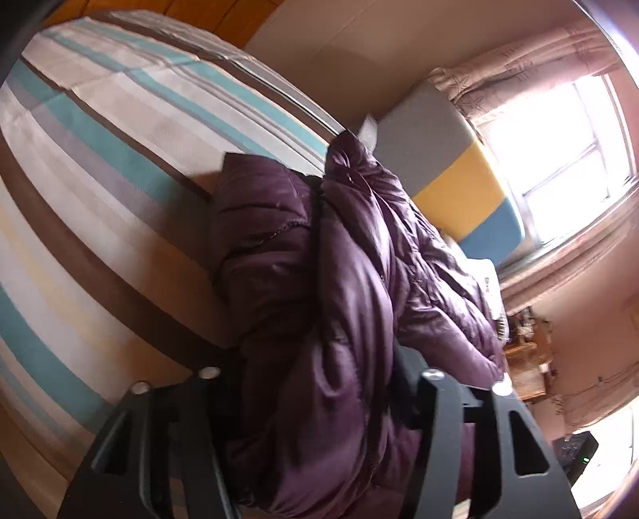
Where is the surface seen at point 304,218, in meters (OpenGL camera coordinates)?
(-0.007, 0.023, -0.115)

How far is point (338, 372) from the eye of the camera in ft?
0.248

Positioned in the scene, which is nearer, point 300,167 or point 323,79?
point 300,167

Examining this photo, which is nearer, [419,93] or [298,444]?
[298,444]

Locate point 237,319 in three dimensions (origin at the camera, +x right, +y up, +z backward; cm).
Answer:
(-3.4, -2.2, -9.7)

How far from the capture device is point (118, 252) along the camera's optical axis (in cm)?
9.3

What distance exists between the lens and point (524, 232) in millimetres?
1135

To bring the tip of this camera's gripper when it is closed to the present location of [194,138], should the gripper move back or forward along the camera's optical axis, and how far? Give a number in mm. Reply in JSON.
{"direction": "forward", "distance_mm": 32}

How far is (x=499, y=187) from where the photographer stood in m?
0.982

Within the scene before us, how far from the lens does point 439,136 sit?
898 millimetres

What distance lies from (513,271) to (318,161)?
5.977 feet

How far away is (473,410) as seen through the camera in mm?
61

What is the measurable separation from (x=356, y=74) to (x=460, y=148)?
68.1cm

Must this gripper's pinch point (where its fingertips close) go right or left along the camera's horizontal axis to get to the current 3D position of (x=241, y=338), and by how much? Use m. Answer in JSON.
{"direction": "left", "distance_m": 0.032}

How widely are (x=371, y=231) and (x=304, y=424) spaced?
0.084 metres

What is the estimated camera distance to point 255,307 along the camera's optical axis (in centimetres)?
9.3

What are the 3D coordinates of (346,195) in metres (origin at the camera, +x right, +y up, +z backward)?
(0.013, 0.036, -0.119)

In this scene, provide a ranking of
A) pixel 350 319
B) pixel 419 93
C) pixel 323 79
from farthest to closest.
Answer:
pixel 323 79 → pixel 419 93 → pixel 350 319

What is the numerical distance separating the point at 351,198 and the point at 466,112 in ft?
4.279

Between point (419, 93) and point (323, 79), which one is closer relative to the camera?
point (419, 93)

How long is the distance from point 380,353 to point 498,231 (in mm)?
1439

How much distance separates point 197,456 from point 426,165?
1186 millimetres

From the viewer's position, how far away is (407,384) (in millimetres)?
76

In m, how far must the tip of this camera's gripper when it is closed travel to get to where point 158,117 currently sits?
0.213

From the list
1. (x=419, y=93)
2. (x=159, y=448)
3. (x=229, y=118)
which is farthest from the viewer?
(x=419, y=93)

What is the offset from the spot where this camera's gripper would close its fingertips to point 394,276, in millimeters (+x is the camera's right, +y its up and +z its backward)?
(42, 30, -1)

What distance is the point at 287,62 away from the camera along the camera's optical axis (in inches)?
41.03
